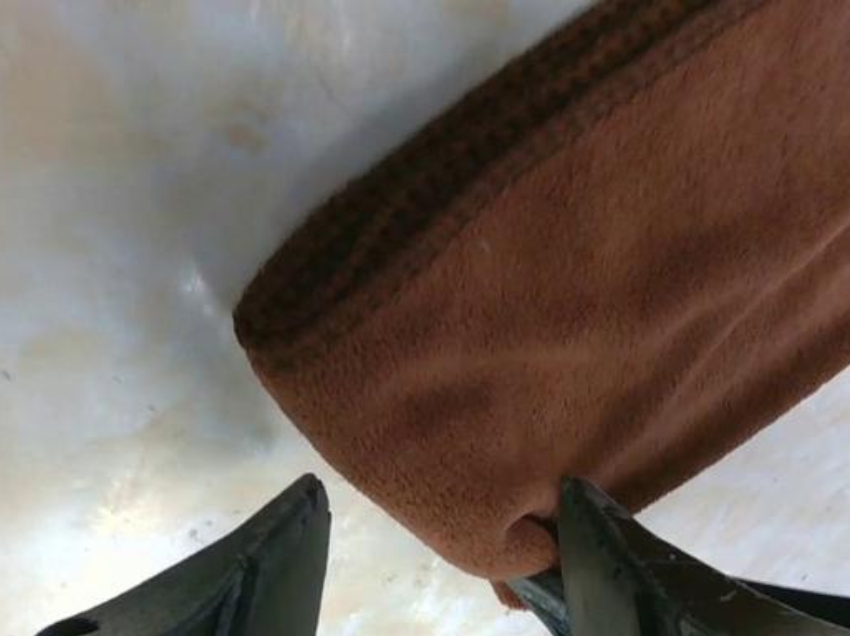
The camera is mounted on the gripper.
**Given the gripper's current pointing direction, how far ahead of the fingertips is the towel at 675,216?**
2.0in

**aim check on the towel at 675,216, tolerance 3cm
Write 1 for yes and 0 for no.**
0

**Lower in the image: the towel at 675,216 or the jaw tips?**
the jaw tips

